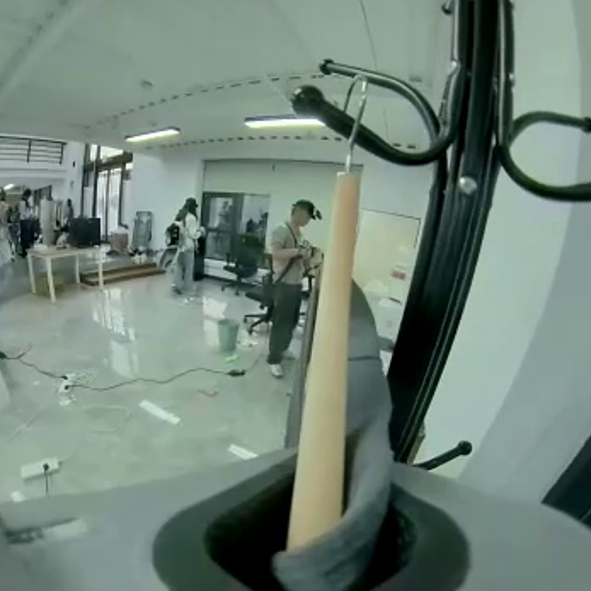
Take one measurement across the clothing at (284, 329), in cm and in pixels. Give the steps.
Actual span ≈ 65.9 cm
Edges: (283, 354), (288, 284)
Apparent span = √((288 - 283)² + (354 - 284)²) = 70 px
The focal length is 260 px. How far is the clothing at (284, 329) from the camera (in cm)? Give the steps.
Distance from the camera = focal length · actual span / apparent span = 260 · 65.9 / 70 = 244.8 cm
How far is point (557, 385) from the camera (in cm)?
33.0
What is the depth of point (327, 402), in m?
0.09
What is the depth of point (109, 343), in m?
2.18
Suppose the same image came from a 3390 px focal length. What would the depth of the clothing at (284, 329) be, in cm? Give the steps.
Distance from the camera = focal length · actual span / apparent span = 3390 · 65.9 / 70 = 3191.4 cm
